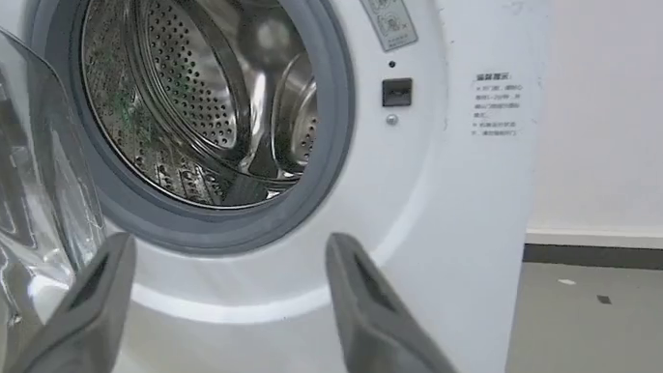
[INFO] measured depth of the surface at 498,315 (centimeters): 45
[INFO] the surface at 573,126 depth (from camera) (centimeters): 87
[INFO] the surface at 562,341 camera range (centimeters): 80
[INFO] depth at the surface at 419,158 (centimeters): 42
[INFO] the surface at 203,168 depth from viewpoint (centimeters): 84
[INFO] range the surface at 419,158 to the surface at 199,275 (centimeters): 26
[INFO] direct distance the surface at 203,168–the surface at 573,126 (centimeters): 62
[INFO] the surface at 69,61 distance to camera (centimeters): 47
